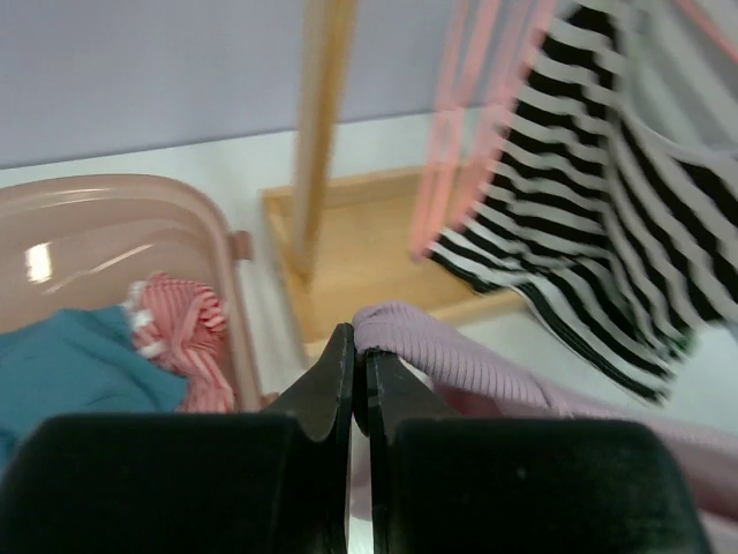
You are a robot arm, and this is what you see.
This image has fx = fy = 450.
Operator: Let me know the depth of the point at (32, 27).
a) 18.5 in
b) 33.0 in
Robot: a
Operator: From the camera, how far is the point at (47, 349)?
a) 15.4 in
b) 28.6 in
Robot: a
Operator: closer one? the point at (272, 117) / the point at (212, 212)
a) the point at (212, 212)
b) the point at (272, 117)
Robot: a
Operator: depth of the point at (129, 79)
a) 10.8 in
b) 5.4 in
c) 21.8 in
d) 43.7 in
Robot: c
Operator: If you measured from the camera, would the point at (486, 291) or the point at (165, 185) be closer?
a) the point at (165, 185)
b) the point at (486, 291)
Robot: a
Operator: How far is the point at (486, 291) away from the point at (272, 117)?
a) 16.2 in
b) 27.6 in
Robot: a
